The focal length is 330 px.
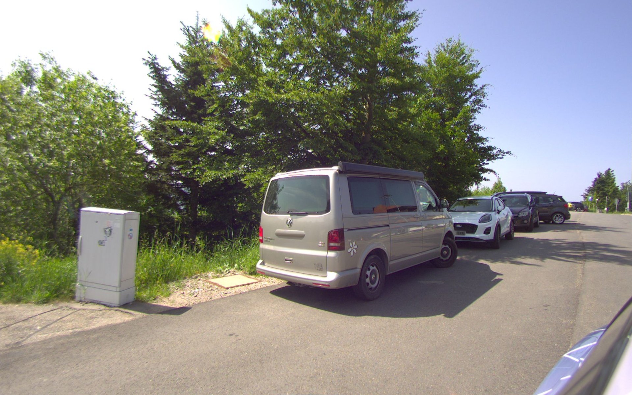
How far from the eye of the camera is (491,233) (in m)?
9.25

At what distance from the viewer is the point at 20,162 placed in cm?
658

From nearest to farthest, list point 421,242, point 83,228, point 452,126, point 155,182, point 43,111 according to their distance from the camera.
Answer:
1. point 83,228
2. point 421,242
3. point 43,111
4. point 155,182
5. point 452,126

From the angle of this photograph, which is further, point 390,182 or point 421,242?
point 421,242

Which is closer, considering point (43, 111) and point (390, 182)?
point (390, 182)

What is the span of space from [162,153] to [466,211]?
1065cm

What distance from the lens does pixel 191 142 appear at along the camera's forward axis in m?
10.2

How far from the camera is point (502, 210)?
10.2 meters

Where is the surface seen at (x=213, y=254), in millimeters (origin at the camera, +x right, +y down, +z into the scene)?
(-3955, 2351, 13114)

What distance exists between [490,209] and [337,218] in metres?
7.54

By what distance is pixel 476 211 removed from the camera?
9.95 m

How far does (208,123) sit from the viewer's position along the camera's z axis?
421 inches

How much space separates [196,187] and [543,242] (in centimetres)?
1285

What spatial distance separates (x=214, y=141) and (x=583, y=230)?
1511cm

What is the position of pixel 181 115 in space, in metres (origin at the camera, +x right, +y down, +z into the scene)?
(-4.59, -2.66, 11.47)

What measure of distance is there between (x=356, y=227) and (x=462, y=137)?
1387cm

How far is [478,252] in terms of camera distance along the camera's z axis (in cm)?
908

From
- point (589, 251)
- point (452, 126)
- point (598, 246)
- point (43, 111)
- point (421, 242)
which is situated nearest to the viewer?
point (421, 242)

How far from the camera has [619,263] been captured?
7.10 meters

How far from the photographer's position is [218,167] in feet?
31.0

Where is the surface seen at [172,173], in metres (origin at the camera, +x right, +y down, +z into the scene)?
(-4.99, -0.69, 11.72)

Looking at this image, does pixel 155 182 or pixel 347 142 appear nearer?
pixel 347 142

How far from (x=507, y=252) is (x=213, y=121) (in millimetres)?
9812
